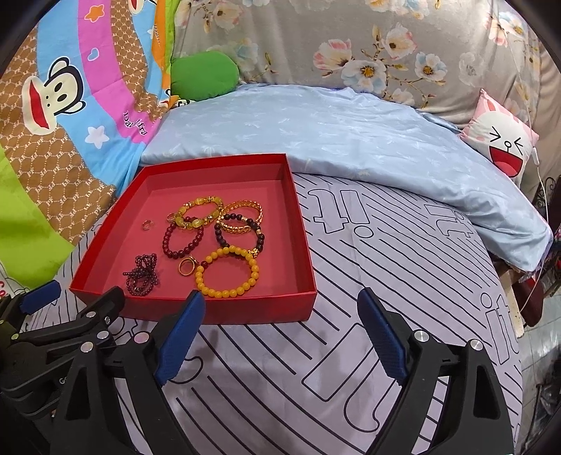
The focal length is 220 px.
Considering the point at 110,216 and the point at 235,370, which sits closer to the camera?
the point at 235,370

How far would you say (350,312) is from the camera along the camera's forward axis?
0.189m

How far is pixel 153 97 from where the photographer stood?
496 millimetres

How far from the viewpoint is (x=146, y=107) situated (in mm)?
461

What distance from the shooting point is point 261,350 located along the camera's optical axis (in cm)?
16.4

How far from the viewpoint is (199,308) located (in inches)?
3.89

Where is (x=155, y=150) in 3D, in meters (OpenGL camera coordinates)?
(-0.264, 0.179, -0.376)

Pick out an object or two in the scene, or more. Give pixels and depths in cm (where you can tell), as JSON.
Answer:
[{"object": "bunched dark bead strand", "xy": [142, 273]}, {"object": "floral cover", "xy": [351, 46]}, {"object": "green cushion", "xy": [203, 74], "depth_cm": 71.4}, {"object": "folded light blue blanket", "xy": [351, 140], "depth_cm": 41.1}, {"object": "pink cartoon pillow", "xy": [501, 147]}, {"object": "gold ring", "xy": [186, 267]}]

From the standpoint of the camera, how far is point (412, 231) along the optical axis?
0.879ft

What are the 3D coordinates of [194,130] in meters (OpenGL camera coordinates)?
(-0.206, 0.249, -0.442)

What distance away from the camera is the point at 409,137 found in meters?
0.494

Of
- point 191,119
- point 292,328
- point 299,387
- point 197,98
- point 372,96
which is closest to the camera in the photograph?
point 299,387

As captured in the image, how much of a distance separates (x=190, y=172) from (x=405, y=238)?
0.335 metres

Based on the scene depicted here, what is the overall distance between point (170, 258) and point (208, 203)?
0.105 m

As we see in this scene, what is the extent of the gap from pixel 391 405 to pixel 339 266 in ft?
0.507

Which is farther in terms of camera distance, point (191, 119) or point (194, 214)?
point (191, 119)

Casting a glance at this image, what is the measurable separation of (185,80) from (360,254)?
952mm

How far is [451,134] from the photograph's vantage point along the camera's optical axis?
0.663 meters
